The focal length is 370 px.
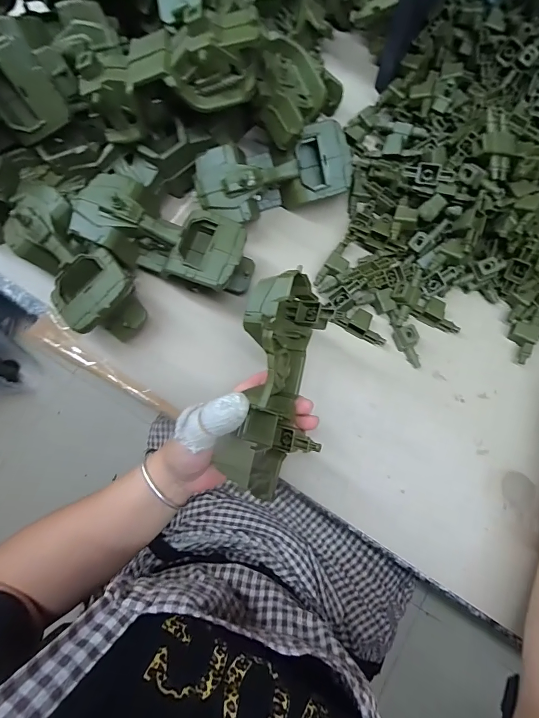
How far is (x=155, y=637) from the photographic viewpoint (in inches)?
9.52

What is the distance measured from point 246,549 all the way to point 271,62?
54.7 centimetres

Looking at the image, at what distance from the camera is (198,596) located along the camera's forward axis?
0.280m

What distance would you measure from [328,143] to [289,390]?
285 mm

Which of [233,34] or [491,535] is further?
[491,535]

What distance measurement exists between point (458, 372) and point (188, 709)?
0.367 metres

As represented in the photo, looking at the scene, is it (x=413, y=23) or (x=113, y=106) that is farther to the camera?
(x=413, y=23)

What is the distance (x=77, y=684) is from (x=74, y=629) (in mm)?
27

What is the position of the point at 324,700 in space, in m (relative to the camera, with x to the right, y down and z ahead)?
(0.039, 0.236, 0.257)

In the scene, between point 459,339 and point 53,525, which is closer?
point 53,525

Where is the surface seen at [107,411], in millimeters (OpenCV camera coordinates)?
(-509, 164, 1181)

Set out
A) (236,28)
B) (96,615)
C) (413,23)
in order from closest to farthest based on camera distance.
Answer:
(96,615) → (236,28) → (413,23)

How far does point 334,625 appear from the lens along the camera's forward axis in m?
0.466

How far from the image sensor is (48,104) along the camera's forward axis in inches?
15.04

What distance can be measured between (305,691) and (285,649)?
3.3cm

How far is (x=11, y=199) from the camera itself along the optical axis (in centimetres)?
42.4

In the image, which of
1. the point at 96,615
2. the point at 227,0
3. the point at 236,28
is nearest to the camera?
the point at 96,615

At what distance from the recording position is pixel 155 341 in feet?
1.376

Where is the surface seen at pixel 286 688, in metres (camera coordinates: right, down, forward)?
(0.012, 0.225, 0.254)

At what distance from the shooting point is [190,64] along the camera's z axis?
340 millimetres

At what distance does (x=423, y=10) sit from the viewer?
0.430m

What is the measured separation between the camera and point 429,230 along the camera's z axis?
0.410 m

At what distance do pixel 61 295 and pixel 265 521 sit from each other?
1.202ft
